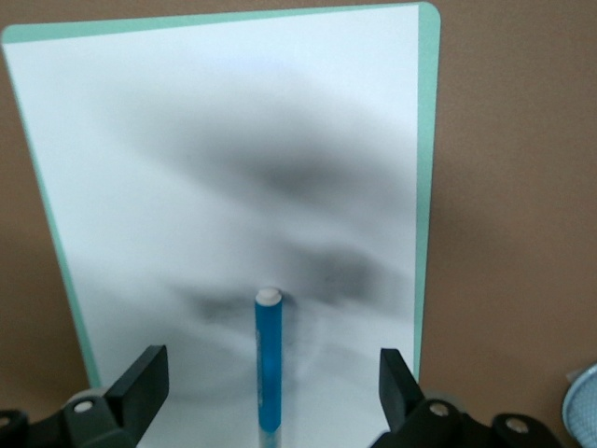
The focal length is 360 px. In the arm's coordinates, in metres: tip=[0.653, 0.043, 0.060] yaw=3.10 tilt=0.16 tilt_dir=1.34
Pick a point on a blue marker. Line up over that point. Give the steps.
Blue marker: at (268, 301)
Spot straight below the gripper: (284, 299)
Offset right in the image ≈ -0.009 m
Offset up in the image ≈ 0.002 m
Image right, in the arm's axes = (cos(yaw), sin(yaw)) = (cos(3.10), sin(3.10)) = (-0.999, 0.042)
Image up, in the arm's axes = (-sin(yaw), cos(yaw)) = (-0.042, -0.999)
Move = offset right × image right + offset up × image up = -0.009 × (-0.999, 0.042) + 0.002 × (-0.042, -0.999) = (0.009, -0.002) m
Target = tip + move = (0.653, 0.043) + (0.009, -0.002) = (0.662, 0.041) m
Length of the move = √(0.009² + (-0.002)²) = 0.009 m
Lined up already (within 0.02 m)? 0.009 < 0.02, so yes
